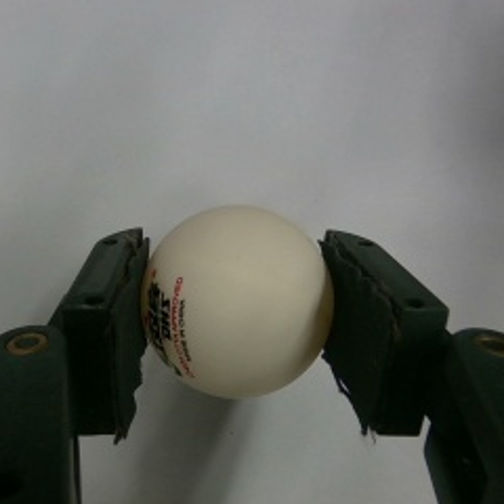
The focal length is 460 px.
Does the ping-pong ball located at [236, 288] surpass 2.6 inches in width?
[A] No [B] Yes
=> A
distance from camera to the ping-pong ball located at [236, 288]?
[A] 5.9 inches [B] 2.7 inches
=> B
